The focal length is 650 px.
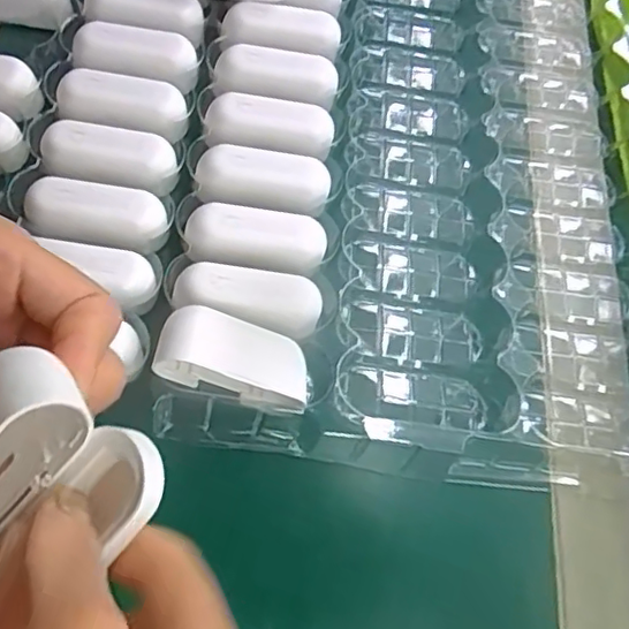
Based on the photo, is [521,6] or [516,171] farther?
[521,6]

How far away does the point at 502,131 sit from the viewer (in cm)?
35.9

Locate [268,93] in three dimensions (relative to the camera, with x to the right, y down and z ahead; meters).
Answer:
(-0.023, -0.111, 0.313)

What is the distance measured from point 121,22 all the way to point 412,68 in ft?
0.542

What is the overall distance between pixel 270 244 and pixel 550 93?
0.198 m

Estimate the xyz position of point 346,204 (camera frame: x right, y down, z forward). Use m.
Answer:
(0.015, -0.058, 0.332)

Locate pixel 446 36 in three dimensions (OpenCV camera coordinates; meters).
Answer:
(0.077, -0.167, 0.381)

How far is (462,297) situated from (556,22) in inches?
7.85

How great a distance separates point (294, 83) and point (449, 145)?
9.1 cm

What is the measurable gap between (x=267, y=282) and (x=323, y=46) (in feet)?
0.447

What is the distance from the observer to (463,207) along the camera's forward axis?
34.0cm

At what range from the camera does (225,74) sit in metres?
0.312

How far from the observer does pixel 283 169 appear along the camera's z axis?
0.985 feet

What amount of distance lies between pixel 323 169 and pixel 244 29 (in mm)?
90

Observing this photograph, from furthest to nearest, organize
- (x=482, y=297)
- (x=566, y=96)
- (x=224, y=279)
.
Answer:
(x=566, y=96)
(x=482, y=297)
(x=224, y=279)

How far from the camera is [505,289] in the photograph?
0.329 meters

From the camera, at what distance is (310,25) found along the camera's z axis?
33.0 cm

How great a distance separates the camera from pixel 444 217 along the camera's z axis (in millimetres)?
338

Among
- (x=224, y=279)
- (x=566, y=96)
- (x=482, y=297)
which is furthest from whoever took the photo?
(x=566, y=96)

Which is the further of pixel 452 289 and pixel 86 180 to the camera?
pixel 452 289

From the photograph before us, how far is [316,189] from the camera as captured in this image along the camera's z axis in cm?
30.1

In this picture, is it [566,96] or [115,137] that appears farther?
[566,96]

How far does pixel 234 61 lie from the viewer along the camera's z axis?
31.3 cm
